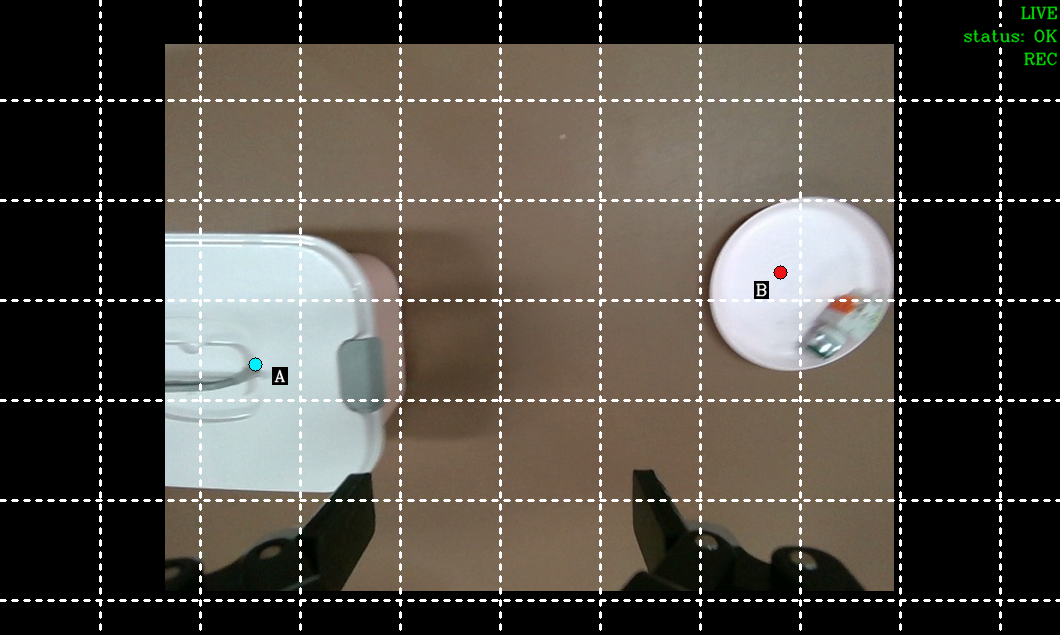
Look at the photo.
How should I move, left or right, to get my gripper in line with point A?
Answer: left
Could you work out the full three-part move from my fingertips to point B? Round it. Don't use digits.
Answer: twenty-nine centimetres to the right, then seven centimetres up, then thirty-two centimetres forward
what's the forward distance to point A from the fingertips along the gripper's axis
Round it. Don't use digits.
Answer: twenty-three centimetres
